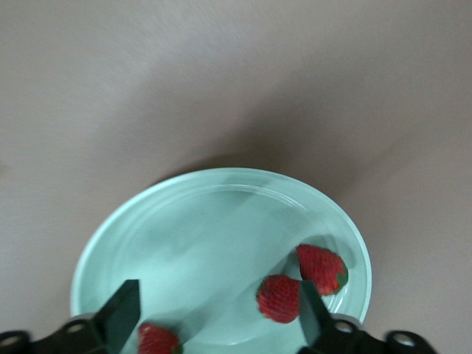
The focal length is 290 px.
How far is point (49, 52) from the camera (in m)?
0.156
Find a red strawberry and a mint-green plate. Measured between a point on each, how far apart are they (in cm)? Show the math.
Red strawberry: pixel (277, 291), depth ≈ 18.6 cm
Mint-green plate: pixel (200, 237), depth ≈ 19.7 cm
Offset across the image ≈ 6.1 cm
Depth offset = 19.7 − 18.6 = 1.1 cm
Total distance = √(offset across the image² + depth offset²) = √(6.1² + 1.1²) = 6.2 cm
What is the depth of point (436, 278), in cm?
23.7
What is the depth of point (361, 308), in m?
0.202
